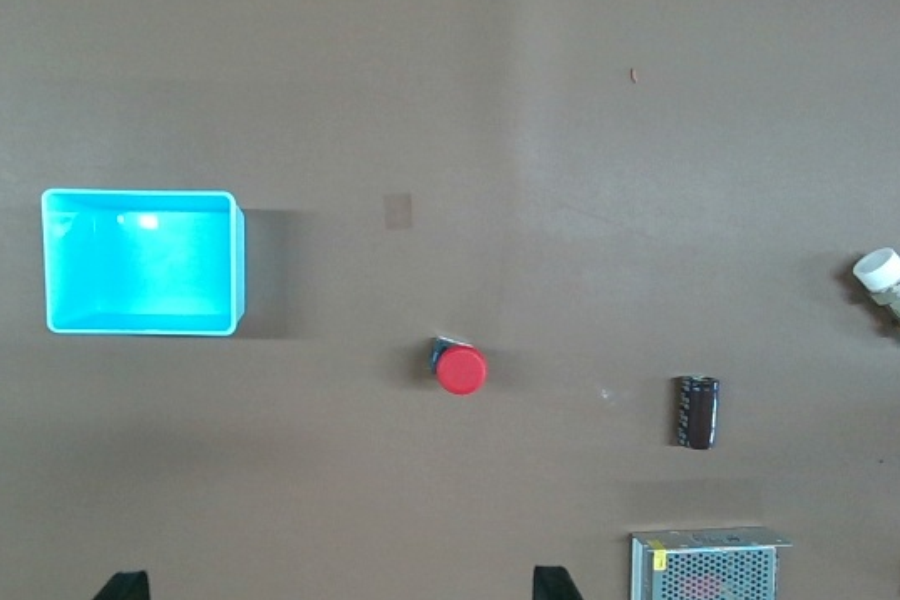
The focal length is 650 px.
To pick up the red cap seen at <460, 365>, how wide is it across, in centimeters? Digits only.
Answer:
3.9
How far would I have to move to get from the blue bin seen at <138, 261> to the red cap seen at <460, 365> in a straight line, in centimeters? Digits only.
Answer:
29.0
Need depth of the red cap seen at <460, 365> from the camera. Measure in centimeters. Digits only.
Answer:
49.9
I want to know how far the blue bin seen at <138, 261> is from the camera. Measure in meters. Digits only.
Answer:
0.556
